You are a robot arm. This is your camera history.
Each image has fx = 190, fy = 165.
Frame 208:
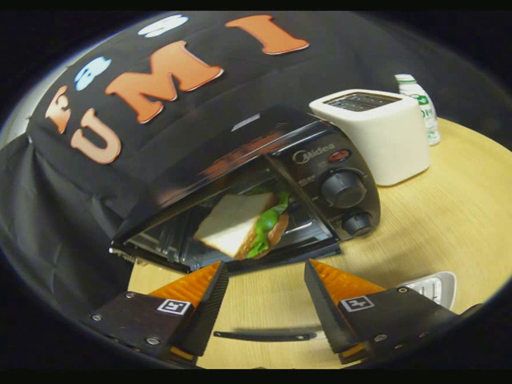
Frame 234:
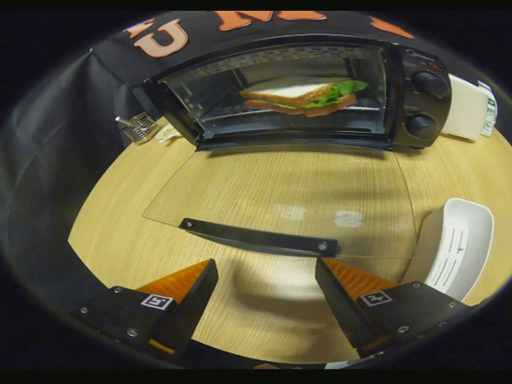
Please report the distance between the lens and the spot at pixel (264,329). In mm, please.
129 millimetres
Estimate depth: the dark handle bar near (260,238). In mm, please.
185 millimetres
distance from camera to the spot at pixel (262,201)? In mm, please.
224 millimetres
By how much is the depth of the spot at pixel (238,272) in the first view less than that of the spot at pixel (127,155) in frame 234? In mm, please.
279 millimetres
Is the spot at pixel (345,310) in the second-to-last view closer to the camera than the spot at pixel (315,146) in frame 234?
yes
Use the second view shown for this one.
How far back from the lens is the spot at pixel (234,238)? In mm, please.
195 millimetres
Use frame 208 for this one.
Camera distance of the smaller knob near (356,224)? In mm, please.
179 millimetres
